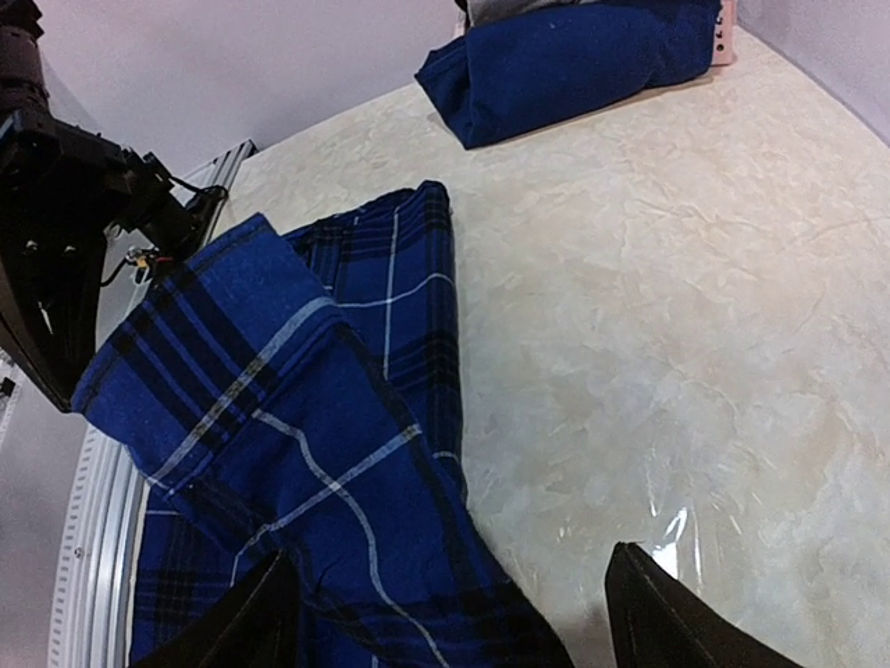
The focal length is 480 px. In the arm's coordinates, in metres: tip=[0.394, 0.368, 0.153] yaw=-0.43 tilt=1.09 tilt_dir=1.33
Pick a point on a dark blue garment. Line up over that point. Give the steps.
Dark blue garment: at (533, 70)
Spot straight below the gripper: (551, 601)
Offset right in the image: about 0.055 m, after correcting for the viewing angle (in raw pixels, the point is left of the landing spot)
Offset up in the image: about 0.395 m
Image right, in the arm's axes = (cos(yaw), sin(yaw)) = (cos(-0.43), sin(-0.43)) = (0.909, -0.417)
Image up, in the arm's axes = (-sin(yaw), cos(yaw)) = (0.417, 0.909)
Move = offset right * image right + offset up * image up = 0.055 * (0.909, -0.417) + 0.395 * (0.417, 0.909) = (0.215, 0.336) m
Target = tip + move = (0.394, 0.368) + (0.215, 0.336) = (0.609, 0.704) m
Distance to move = sqrt(0.215^2 + 0.336^2) = 0.399 m
Lined up before moving (within 0.02 m)? 0.399 >= 0.02, so no
